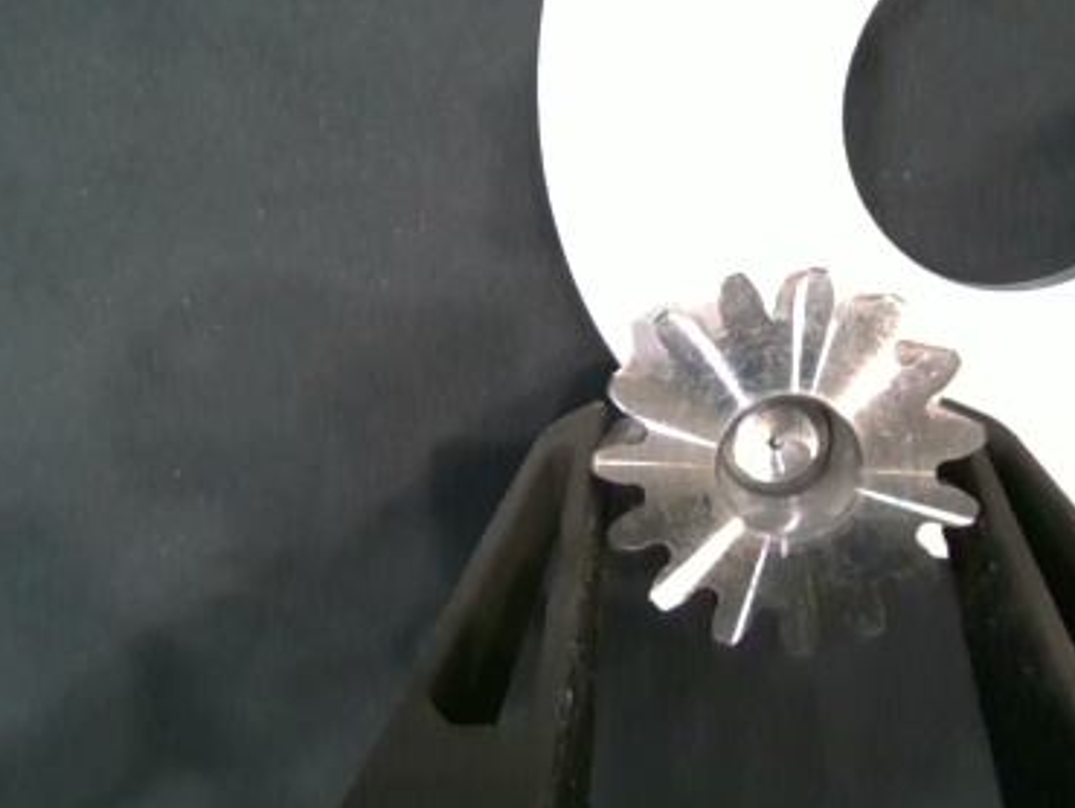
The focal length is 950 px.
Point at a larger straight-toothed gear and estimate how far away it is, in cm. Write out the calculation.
Position in the image: (788, 434)
Edges: (769, 608), (813, 270)
Span in the image = √((813 - 769)² + (608 - 270)²) = 341 px
Physical span ≈ 3.7 cm
Depth = focal length · physical span / span in the image = 950 · 3.7 / 341 = 10.3 cm
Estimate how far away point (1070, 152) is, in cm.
13.9
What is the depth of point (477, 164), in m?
0.146
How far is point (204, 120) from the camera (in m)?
0.148
